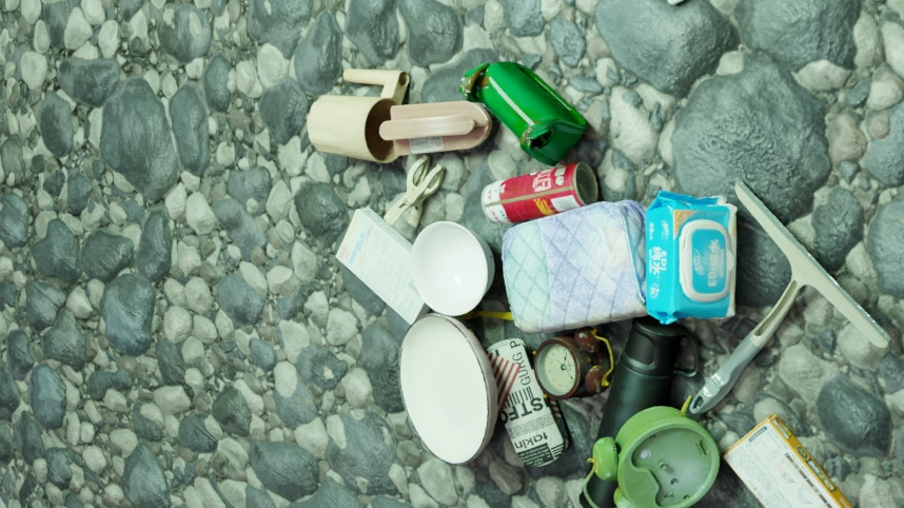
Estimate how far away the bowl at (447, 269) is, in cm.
121.8
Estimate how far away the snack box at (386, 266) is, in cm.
130.3
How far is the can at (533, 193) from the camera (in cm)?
114.1
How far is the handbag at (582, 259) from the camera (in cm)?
111.4
